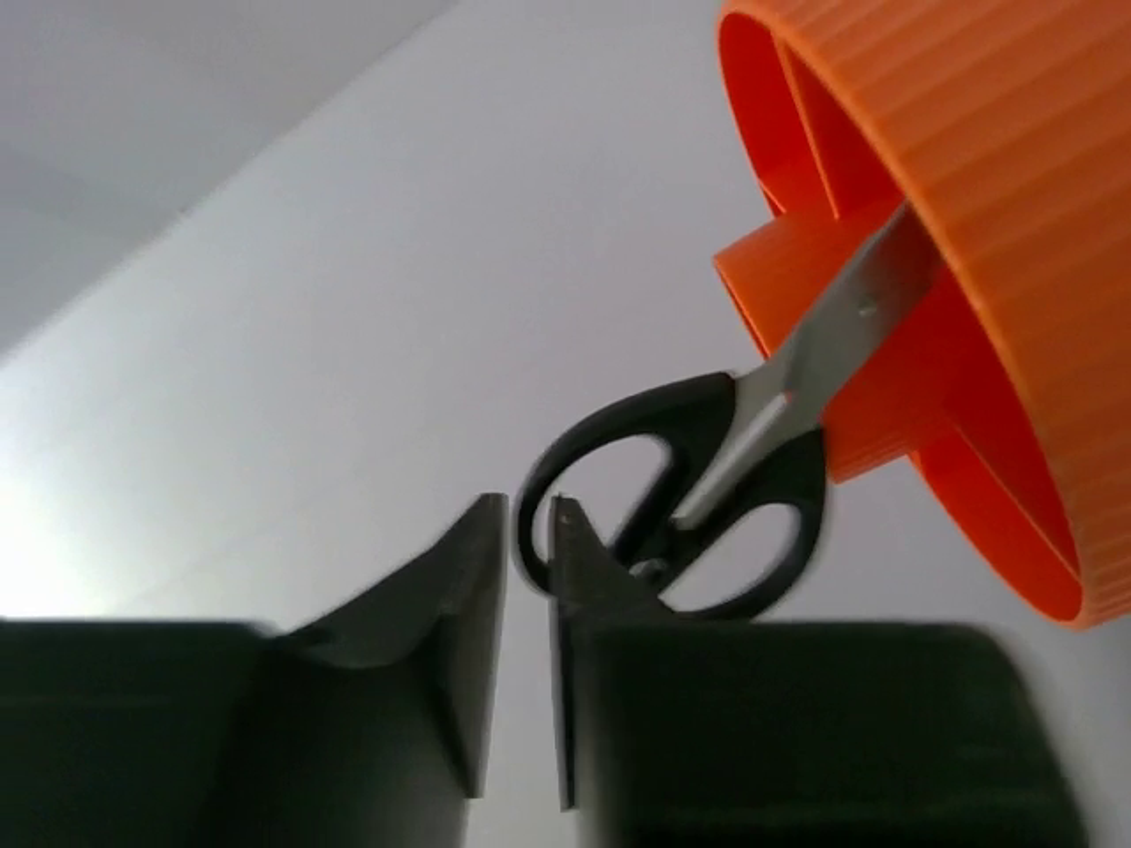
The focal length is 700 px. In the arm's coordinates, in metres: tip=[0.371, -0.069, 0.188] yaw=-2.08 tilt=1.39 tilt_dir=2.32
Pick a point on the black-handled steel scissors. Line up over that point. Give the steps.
Black-handled steel scissors: at (757, 421)
Going straight down, the gripper lands at: (778, 388)
Error right in the picture ≈ 0.008 m (measured parallel to the ground, though from here the point appears left of the landing spot)
Error up in the picture ≈ -0.004 m
Picture right, in the arm's axes = (cos(yaw), sin(yaw)) = (cos(-2.08), sin(-2.08)) = (-0.487, -0.873)
Picture up, in the arm's axes = (-sin(yaw), cos(yaw)) = (0.873, -0.487)
Move = error right * picture right + error up * picture up = 0.008 * (-0.487, -0.873) + (-0.004) * (0.873, -0.487) = (-0.007, -0.005) m
New position = tip + move = (0.371, -0.069) + (-0.007, -0.005) = (0.364, -0.074) m
Length of the move = sqrt((-0.007)^2 + (-0.005)^2) = 0.009 m
Lined up already (within 0.02 m)? 0.009 < 0.02, so yes
